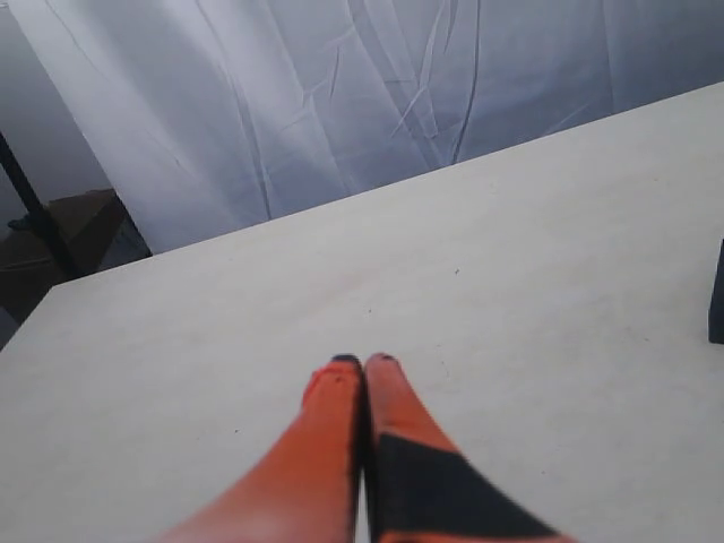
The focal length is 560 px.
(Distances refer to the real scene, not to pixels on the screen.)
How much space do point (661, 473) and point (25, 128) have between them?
37.94 inches

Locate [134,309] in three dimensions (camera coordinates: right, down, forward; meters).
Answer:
(-0.250, 0.069, 0.619)

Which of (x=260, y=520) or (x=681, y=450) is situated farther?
(x=681, y=450)

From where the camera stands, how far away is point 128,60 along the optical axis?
73.9cm

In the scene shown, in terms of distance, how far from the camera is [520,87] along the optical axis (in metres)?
0.81

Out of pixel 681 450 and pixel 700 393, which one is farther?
pixel 700 393

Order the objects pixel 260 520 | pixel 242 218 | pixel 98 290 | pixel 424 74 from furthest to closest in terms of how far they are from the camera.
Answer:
pixel 242 218 → pixel 424 74 → pixel 98 290 → pixel 260 520

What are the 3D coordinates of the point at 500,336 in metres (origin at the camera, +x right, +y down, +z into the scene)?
(0.104, 0.067, 0.415)

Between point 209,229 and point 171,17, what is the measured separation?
29.7 cm

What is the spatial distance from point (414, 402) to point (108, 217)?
949 millimetres

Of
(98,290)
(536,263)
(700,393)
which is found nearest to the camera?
(700,393)

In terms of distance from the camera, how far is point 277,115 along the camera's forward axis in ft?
2.62

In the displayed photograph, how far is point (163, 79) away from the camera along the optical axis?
75.5 centimetres

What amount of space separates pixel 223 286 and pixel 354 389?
527 millimetres

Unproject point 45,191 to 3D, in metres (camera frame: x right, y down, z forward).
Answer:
(-0.540, -0.095, 0.965)

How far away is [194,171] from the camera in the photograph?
0.81 metres

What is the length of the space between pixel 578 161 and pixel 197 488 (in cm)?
50.0

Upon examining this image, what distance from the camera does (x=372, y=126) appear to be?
2.704 ft

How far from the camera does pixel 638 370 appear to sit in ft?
1.16

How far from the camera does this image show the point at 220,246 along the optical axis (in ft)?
2.30

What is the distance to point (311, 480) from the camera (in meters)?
0.07

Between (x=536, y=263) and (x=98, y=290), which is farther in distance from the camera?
(x=98, y=290)

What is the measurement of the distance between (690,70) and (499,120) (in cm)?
27.1
